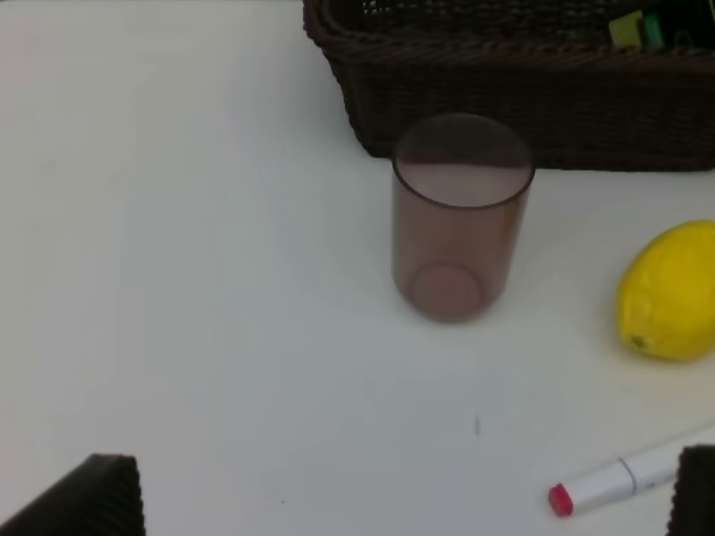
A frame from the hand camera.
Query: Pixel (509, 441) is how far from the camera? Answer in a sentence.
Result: Pixel (509, 441) sits 408 millimetres from the camera.
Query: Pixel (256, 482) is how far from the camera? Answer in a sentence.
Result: Pixel (256, 482) sits 395 millimetres from the camera.
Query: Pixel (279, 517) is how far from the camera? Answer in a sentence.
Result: Pixel (279, 517) sits 383 millimetres from the camera.
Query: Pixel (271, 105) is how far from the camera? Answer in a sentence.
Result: Pixel (271, 105) sits 573 millimetres from the camera.
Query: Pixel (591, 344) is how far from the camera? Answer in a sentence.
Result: Pixel (591, 344) sits 446 millimetres from the camera.
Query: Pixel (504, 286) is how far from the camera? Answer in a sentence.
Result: Pixel (504, 286) sits 457 millimetres from the camera.
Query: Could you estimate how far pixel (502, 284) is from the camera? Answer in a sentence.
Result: From the viewpoint of this photo, pixel (502, 284) is 444 millimetres away.
